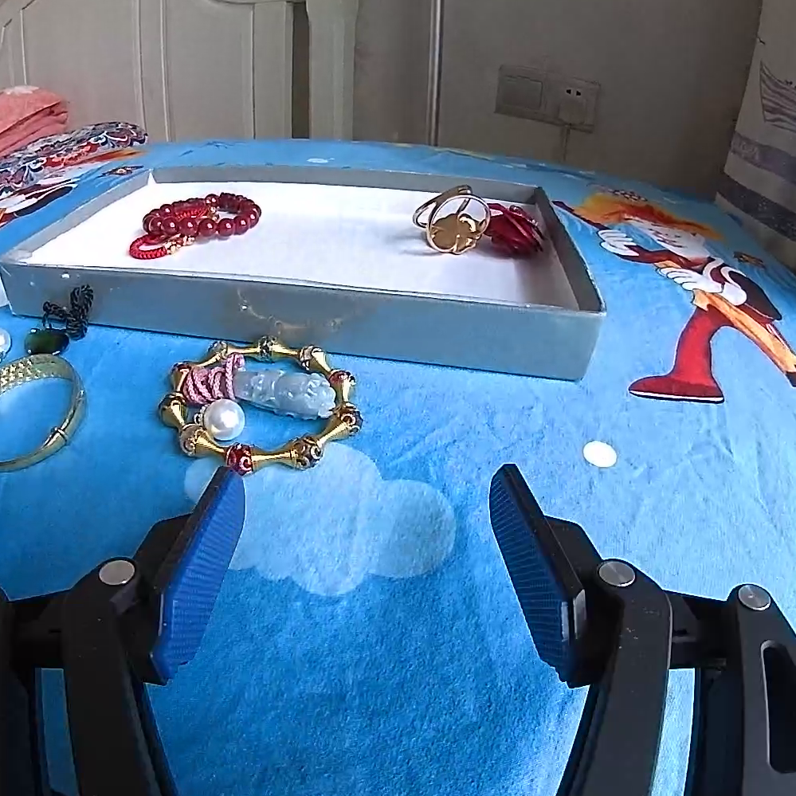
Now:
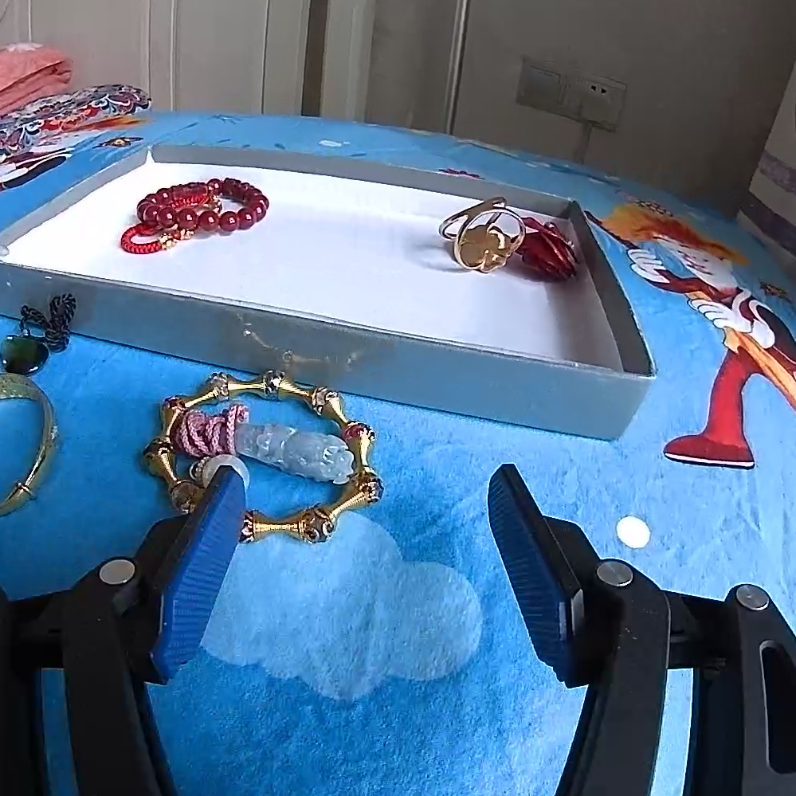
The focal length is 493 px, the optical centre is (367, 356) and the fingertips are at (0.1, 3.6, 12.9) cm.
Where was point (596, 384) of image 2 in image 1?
[555, 326]
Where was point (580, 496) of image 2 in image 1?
[546, 426]
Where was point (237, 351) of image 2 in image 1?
[234, 325]
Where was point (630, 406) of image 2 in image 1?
[588, 345]
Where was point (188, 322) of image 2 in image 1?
[192, 301]
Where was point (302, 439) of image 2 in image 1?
[289, 377]
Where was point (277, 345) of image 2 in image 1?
[270, 315]
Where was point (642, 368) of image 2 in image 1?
[594, 307]
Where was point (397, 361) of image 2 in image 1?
[376, 321]
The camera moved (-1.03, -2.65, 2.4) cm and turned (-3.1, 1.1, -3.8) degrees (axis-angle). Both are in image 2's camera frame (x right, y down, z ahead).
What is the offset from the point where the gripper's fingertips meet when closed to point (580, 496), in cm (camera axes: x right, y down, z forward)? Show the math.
Same point in image 1: (546, 426)
Lens distortion: too large to triangulate
Depth by eye ~ 14.9 cm
Right of the camera ~ 7.1 cm
Down from the camera ~ 4.7 cm
From the fingertips = (right, down, depth) - fingertips = (7.1, 4.7, 14.9) - (0.1, 3.6, 12.9) = (7.0, 1.1, 2.0) cm
If I closed now, would that point be between the fingertips? no
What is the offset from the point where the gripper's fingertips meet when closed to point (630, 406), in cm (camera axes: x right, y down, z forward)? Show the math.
Same point in image 1: (588, 345)
Lens distortion: too large to triangulate
Depth by eye ~ 15.4 cm
Right of the camera ~ 9.2 cm
Down from the camera ~ 1.8 cm
From the fingertips = (right, down, depth) - fingertips = (9.2, 1.8, 15.4) - (0.1, 3.6, 12.9) = (9.1, -1.8, 2.5) cm
If I closed now, would that point be between the fingertips? no
